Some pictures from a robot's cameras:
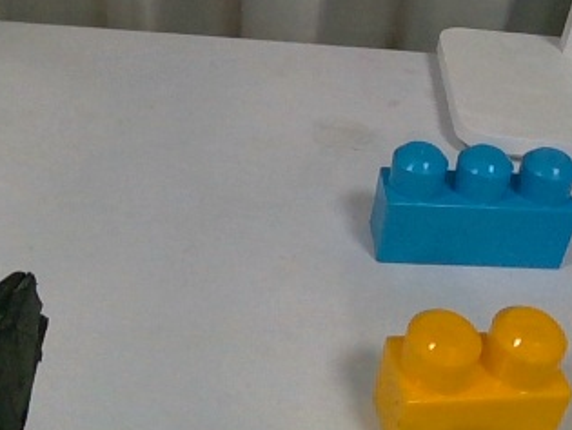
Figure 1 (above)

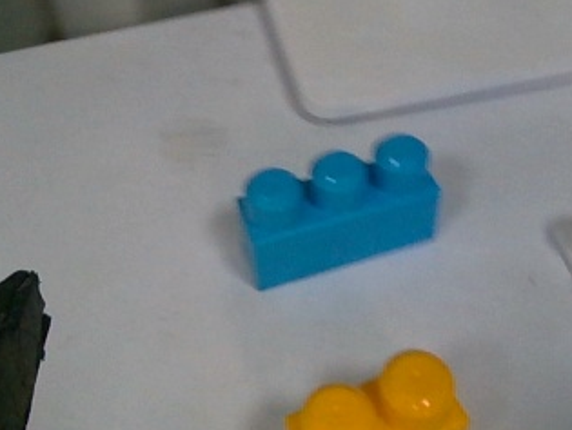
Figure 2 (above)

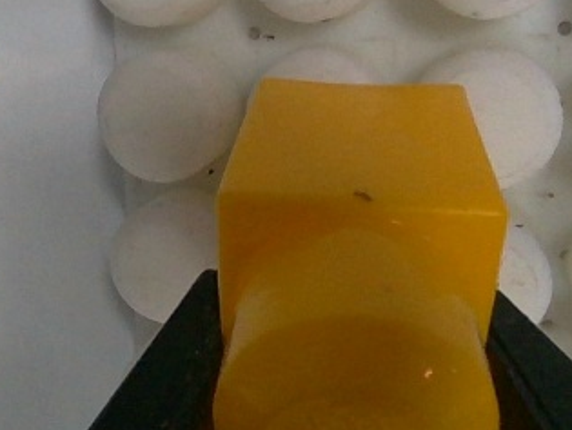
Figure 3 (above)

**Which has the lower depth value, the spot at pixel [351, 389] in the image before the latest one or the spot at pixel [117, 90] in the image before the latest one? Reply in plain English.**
I'd say the spot at pixel [351, 389] in the image before the latest one.

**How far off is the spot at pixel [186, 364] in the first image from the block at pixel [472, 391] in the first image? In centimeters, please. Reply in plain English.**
Straight line: 12.2 centimetres.

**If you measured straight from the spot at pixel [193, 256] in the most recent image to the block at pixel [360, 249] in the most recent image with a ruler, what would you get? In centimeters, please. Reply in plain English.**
Estimated: 6.9 centimetres.

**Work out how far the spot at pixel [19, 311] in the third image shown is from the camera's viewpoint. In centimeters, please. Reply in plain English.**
Depth: 18.4 centimetres.

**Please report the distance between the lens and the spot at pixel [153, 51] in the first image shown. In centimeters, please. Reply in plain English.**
Maybe 57.0 centimetres.

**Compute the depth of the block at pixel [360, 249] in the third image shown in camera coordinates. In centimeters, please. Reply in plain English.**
7.7 centimetres, roughly.

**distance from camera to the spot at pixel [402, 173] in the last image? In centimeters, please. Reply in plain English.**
8.4 centimetres or so.

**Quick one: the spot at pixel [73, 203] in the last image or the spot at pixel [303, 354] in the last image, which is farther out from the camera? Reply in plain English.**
The spot at pixel [73, 203] in the last image, by depth.

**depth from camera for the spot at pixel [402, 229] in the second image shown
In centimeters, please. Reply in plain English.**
Roughly 34.2 centimetres from the viewpoint.

